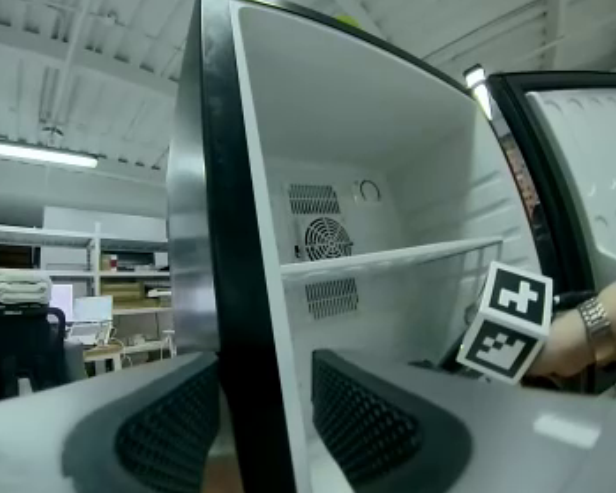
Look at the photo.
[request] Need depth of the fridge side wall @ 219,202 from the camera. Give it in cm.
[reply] 10.8 cm.
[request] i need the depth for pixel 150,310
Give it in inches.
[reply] The camera is 108.9 in from pixel 150,310.
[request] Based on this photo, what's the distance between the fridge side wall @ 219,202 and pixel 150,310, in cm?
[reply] It comes to 329.2 cm.
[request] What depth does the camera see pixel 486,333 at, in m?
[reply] About 0.215 m from the camera.
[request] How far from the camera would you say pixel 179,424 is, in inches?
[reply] It's roughly 2.8 in from the lens.
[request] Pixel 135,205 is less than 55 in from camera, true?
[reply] No
